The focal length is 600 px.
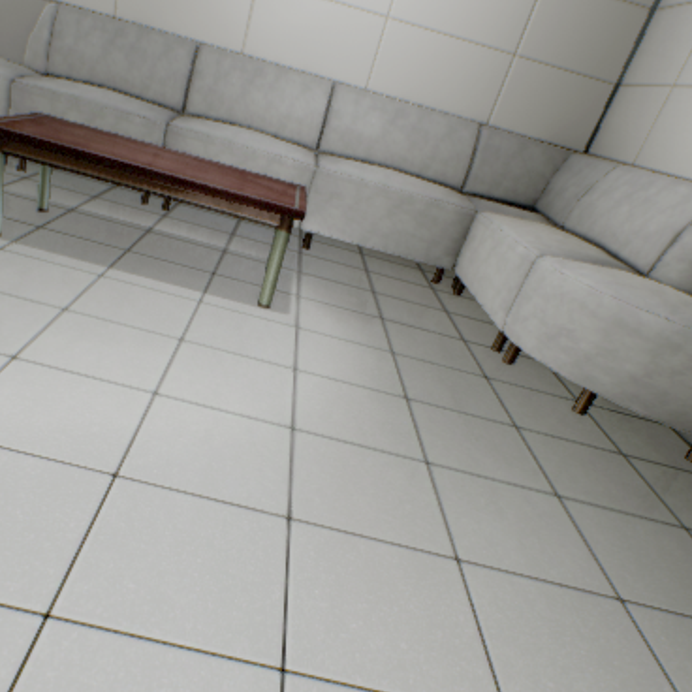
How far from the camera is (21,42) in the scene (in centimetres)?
465

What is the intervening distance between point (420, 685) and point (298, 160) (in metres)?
3.67

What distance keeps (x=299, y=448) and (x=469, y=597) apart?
2.31ft

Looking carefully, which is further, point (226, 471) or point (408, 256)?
point (408, 256)

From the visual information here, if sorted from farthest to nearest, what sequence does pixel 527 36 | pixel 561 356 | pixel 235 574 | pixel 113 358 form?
pixel 527 36 → pixel 561 356 → pixel 113 358 → pixel 235 574

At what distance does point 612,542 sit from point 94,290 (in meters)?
2.31

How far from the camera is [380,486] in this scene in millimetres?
1961

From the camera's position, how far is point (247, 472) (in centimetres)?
178

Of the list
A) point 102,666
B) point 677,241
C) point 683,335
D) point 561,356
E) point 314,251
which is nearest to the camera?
point 102,666

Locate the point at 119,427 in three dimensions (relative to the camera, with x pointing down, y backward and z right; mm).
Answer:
(256, -1775, -709)

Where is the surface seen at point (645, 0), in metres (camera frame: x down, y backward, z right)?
(-2.43, -4.95, 2.08)

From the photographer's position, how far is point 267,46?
4818mm

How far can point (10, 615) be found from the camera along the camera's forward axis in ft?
3.53

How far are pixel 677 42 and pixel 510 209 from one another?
1.40m

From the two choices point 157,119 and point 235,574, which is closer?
point 235,574

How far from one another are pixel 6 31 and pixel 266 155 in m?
2.40

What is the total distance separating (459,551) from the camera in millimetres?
1777

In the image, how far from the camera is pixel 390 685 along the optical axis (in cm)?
126

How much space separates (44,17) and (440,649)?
5.04 m

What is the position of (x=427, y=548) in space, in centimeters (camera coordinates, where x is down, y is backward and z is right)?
(59, -174, 23)

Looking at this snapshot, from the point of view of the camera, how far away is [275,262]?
306cm

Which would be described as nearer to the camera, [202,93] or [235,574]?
[235,574]

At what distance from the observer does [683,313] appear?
285 cm
